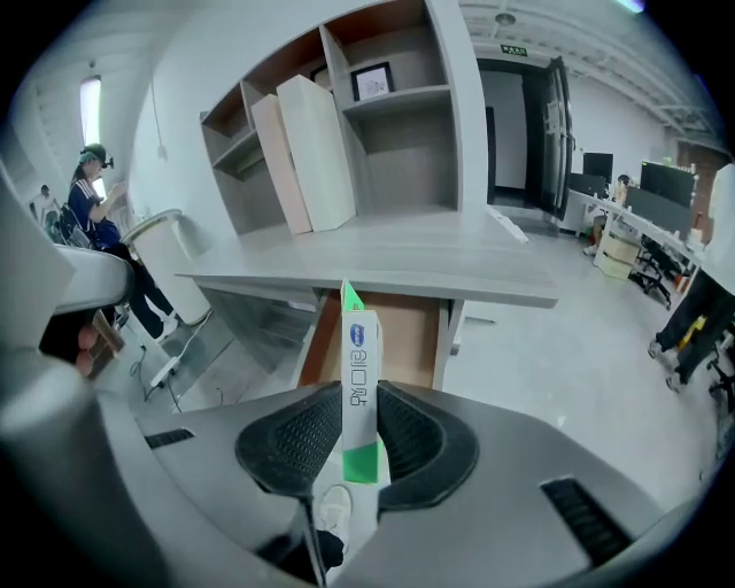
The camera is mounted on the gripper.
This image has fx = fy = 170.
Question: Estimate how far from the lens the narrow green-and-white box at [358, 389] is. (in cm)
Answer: 9.9cm

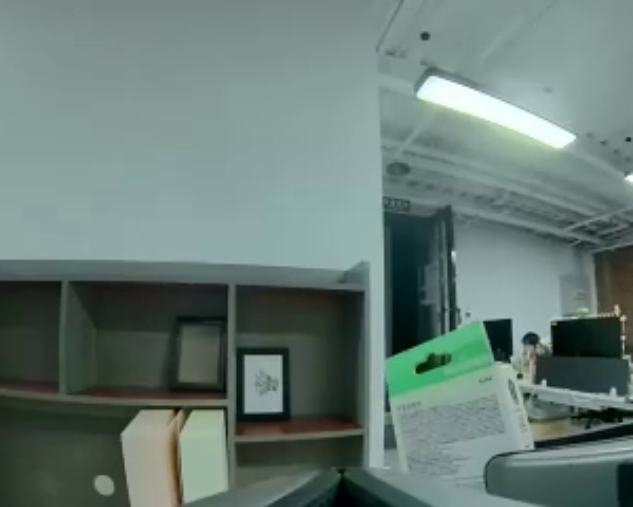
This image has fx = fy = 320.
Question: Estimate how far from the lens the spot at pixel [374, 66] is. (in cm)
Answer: 91.2cm

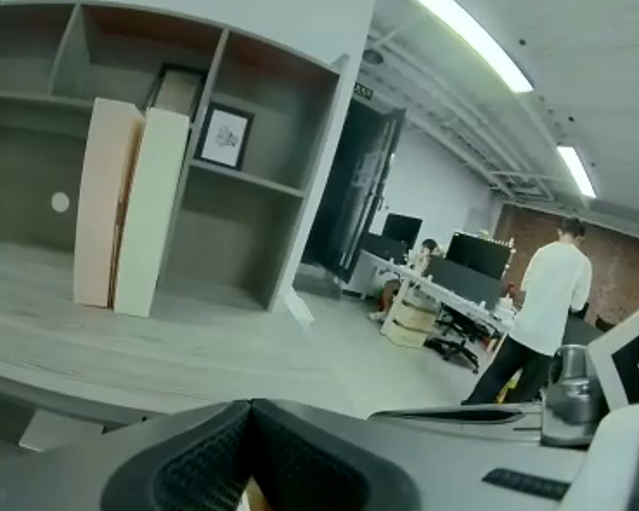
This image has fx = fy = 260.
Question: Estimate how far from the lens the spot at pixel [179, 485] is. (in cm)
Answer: 5.1cm

